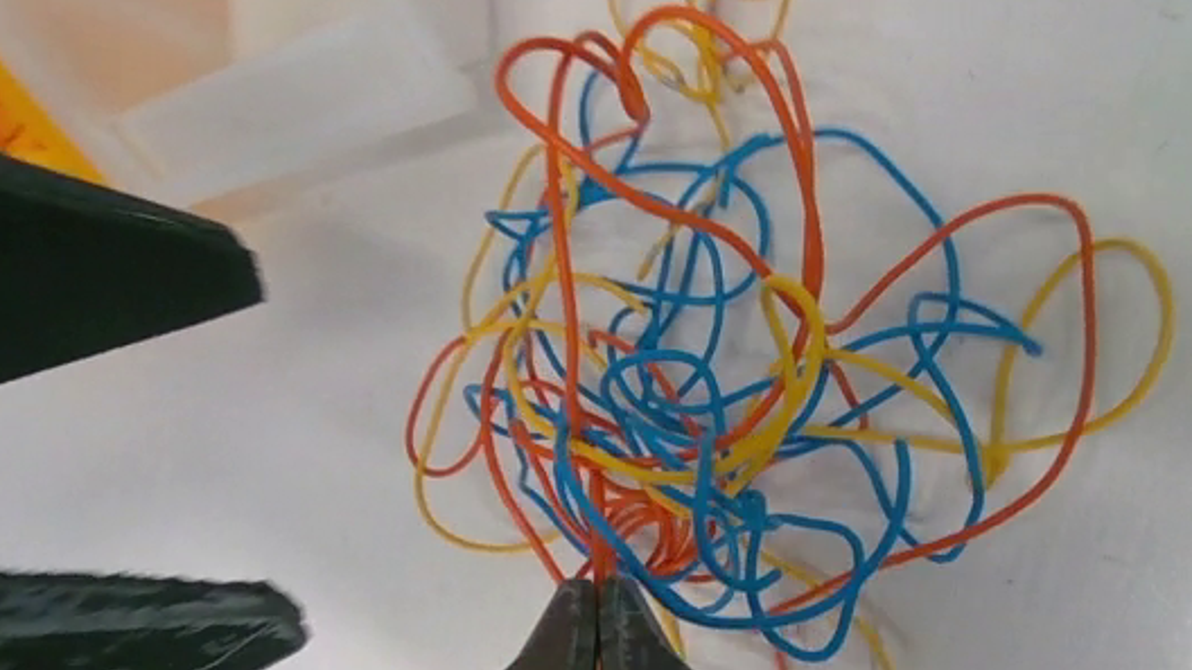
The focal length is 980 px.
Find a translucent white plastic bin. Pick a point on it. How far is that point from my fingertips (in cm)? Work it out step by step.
Where the fingertips would meet: pixel (599, 597), depth: about 14.9 cm
Translucent white plastic bin: pixel (330, 48), depth: about 22.7 cm
Ahead = object depth - fingertip depth = 22.7 - 14.9 = 7.8 cm
Right of the fingertips: about -6.4 cm
Down from the fingertips: about -11.9 cm
Straight-line distance = sqrt(ahead^2 + right^2 + down^2) = sqrt(7.8^2 + (-6.4)^2 + (-11.9)^2) = 15.6 cm
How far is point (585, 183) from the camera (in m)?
0.246
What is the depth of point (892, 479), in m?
0.207
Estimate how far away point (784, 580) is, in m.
0.218
